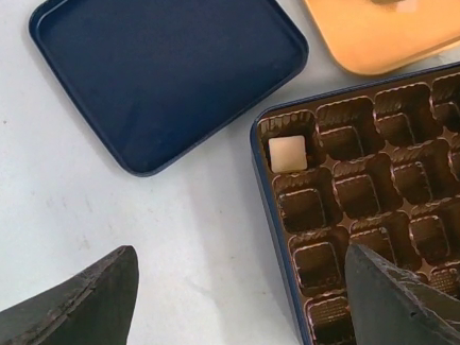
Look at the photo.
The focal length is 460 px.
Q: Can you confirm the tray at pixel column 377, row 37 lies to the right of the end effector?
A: yes
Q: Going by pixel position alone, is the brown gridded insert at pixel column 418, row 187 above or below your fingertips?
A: above
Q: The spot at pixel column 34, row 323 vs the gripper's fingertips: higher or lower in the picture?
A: lower
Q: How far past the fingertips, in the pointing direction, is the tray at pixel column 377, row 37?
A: 0.270 m
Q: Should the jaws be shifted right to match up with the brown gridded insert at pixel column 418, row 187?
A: yes
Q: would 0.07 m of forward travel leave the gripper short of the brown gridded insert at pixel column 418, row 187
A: yes
